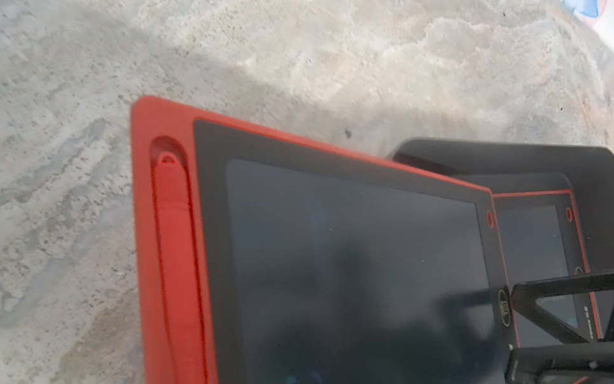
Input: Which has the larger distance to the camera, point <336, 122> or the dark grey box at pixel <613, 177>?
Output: dark grey box at pixel <613, 177>
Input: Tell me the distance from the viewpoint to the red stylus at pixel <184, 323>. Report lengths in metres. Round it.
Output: 0.09
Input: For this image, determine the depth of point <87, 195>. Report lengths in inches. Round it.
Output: 7
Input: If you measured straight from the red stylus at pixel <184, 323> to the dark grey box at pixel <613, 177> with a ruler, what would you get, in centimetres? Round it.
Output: 37
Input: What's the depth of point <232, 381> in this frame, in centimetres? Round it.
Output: 9
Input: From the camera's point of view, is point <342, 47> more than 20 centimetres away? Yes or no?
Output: yes
